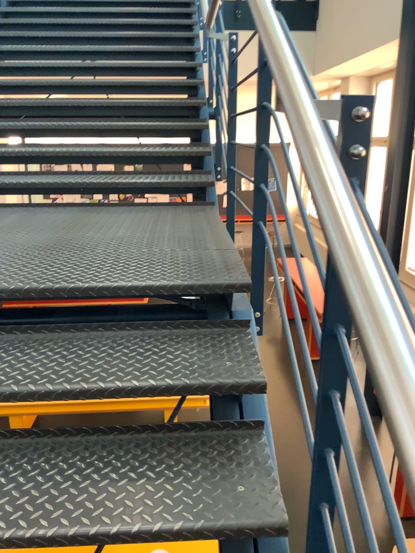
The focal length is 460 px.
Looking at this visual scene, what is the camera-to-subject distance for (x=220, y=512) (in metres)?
0.99

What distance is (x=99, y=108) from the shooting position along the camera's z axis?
360cm

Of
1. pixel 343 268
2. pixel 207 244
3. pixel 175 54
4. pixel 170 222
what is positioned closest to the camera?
pixel 343 268

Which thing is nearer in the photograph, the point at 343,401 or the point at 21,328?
the point at 343,401

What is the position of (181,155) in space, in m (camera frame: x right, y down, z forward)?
(-0.18, -0.82, 3.27)

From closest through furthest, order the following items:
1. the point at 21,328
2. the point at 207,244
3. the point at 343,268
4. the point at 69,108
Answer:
1. the point at 343,268
2. the point at 21,328
3. the point at 207,244
4. the point at 69,108

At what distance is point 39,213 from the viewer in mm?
2625

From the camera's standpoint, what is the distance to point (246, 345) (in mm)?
1375

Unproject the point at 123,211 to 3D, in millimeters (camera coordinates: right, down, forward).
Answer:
(-478, -337, 2625)

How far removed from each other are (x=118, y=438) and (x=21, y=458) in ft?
0.80

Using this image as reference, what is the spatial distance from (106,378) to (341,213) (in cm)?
90

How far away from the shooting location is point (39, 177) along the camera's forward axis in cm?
309

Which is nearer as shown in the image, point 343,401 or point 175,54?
point 343,401

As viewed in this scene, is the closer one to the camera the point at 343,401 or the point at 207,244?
the point at 343,401

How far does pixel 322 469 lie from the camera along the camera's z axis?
941 millimetres

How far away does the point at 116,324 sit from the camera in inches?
58.7

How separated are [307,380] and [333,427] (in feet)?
0.63

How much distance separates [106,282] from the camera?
4.73 feet

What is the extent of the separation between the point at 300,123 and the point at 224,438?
917 mm

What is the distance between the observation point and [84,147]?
3311 mm

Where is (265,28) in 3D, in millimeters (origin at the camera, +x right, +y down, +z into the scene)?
(105, -430, 812)

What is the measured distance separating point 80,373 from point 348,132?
890mm

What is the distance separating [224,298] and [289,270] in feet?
1.39
